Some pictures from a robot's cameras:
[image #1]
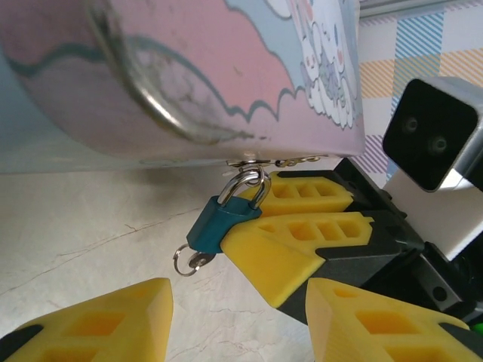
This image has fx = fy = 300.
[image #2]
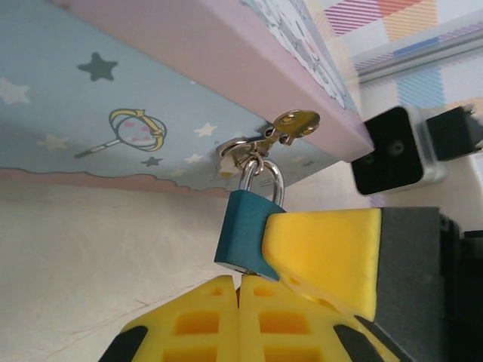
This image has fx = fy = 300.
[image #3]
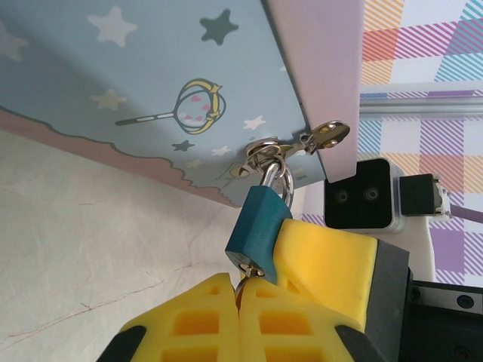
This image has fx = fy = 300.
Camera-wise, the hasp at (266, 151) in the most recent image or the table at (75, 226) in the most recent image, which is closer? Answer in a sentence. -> It looks like the hasp is nearer.
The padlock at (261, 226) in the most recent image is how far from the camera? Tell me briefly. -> Estimated at 8.8 centimetres.
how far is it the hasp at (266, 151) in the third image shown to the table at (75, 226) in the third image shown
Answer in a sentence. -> They're about 9.6 centimetres apart.
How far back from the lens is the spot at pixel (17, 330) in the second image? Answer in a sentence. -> The spot at pixel (17, 330) in the second image sits about 11.1 centimetres away.
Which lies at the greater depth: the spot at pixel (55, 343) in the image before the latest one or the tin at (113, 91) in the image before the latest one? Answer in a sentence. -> The spot at pixel (55, 343) in the image before the latest one is the farther one.
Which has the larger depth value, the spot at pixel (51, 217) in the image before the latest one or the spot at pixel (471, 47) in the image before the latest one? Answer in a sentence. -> That would be the spot at pixel (471, 47) in the image before the latest one.
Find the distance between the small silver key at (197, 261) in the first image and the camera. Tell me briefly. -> About 13.8 centimetres from the camera.
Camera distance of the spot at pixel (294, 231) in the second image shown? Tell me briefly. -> About 9.6 centimetres from the camera.
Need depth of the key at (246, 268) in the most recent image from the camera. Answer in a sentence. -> The key at (246, 268) in the most recent image sits about 9.1 centimetres away.
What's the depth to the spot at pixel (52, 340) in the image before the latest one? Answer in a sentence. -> The camera is 11.9 centimetres from the spot at pixel (52, 340) in the image before the latest one.
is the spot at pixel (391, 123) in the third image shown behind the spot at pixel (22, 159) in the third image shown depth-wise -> yes
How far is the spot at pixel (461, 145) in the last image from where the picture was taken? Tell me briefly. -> 68.7 centimetres from the camera.
